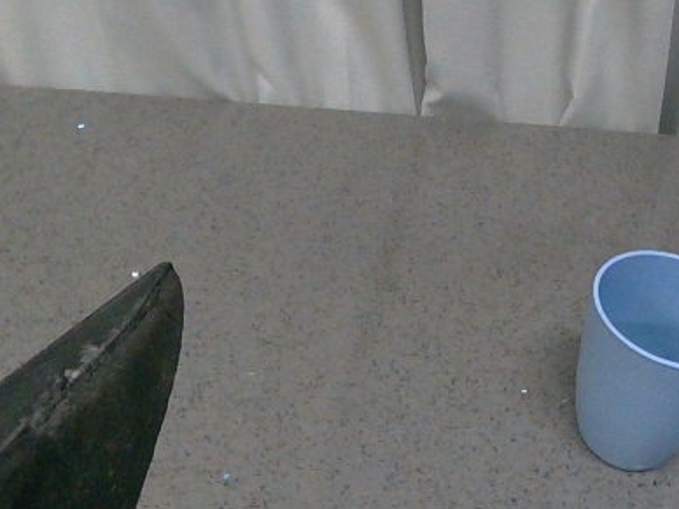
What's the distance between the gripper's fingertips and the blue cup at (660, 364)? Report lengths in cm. 24.6
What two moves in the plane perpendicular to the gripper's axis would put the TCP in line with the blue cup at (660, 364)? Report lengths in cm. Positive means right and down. (10.5, 16.8)
